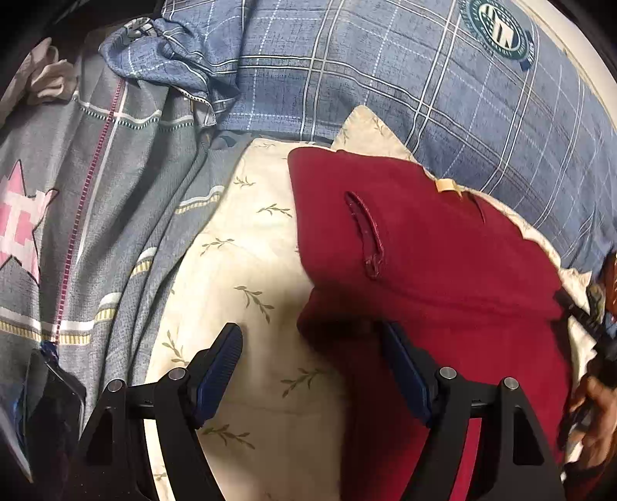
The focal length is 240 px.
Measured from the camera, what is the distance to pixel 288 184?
0.653 feet

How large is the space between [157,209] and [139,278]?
6.6 cm

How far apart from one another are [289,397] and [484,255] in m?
0.19

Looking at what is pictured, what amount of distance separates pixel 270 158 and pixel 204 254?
12.9 centimetres

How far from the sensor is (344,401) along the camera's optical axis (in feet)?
0.36

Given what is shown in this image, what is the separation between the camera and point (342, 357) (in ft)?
0.38

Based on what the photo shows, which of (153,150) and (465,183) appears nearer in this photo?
(153,150)

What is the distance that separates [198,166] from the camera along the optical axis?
0.669ft

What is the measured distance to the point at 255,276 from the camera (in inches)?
5.46

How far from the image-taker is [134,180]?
15.3cm

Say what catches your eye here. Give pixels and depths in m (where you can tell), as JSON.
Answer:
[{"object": "dark red garment", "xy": [432, 246], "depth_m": 0.143}, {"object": "cream leaf-print pillow", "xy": [239, 270], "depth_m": 0.140}, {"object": "grey quilt", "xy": [77, 216]}]

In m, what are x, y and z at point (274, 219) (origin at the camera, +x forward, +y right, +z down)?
(0.168, -0.027, -0.031)

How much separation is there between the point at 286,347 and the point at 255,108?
298mm

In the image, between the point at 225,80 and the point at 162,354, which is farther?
the point at 225,80

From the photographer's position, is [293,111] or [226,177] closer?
[226,177]

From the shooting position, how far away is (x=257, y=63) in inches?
8.61

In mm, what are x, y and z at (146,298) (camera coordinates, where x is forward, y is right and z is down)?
(120, -103, 23)

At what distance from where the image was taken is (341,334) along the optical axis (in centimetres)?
11.9
